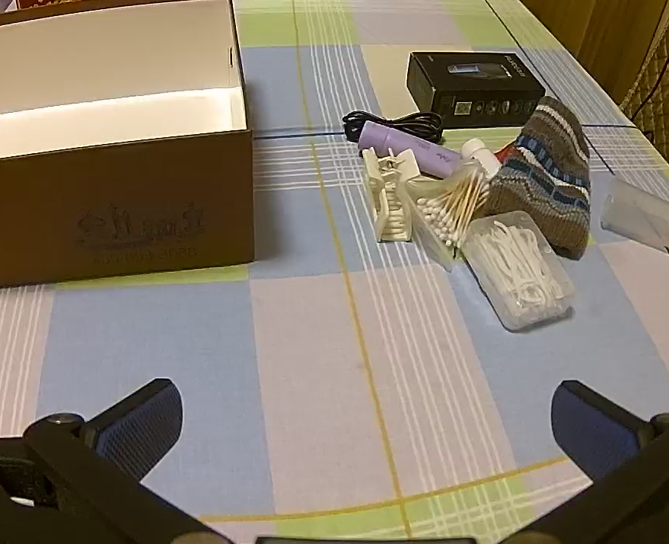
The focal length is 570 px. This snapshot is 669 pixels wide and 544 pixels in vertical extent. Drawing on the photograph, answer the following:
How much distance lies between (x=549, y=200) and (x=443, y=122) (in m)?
0.145

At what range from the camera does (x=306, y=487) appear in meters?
0.309

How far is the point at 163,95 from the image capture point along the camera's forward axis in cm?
54.8

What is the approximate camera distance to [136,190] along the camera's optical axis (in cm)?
34.3

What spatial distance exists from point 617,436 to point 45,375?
1.138 ft

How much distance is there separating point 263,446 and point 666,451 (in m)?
0.275

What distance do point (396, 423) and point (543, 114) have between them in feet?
1.009

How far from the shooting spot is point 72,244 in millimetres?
365

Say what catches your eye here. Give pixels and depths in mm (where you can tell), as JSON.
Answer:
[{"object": "knitted sock", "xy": [548, 182], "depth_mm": 459}, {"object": "clear cup", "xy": [644, 219]}, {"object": "black cable", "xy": [393, 123]}, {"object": "cream hair clip", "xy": [393, 198], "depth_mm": 434}, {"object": "checked worktop", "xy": [307, 340], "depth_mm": 376}, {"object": "black carton", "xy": [475, 86], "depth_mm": 526}]

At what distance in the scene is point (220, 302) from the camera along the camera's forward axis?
1.286ft

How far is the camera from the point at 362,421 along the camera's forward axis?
1.112ft

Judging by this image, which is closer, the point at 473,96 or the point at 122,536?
the point at 122,536

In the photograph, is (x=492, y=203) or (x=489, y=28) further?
(x=489, y=28)

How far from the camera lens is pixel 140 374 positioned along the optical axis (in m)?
0.348

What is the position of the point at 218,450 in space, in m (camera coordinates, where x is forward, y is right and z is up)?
(0.319, -0.069, -0.105)

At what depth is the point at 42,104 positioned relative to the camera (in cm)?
52.1

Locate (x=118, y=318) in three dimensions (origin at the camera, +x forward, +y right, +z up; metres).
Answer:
(0.375, -0.151, -0.033)

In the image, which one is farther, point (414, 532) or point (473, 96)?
point (473, 96)
